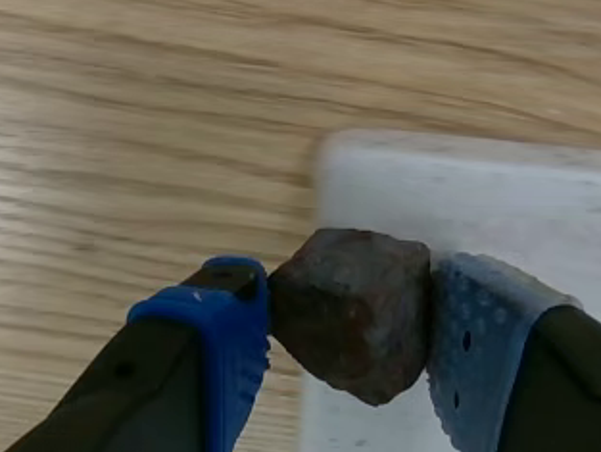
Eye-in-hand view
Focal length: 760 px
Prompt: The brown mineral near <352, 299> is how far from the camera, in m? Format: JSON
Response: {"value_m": 0.123}

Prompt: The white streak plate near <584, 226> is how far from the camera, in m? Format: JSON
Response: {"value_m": 0.112}

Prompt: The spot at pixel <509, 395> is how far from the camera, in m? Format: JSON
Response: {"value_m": 0.113}

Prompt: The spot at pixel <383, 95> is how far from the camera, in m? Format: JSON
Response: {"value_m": 0.120}

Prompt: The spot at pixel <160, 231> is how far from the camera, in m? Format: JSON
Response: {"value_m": 0.134}

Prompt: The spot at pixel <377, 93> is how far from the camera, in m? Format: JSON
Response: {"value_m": 0.120}

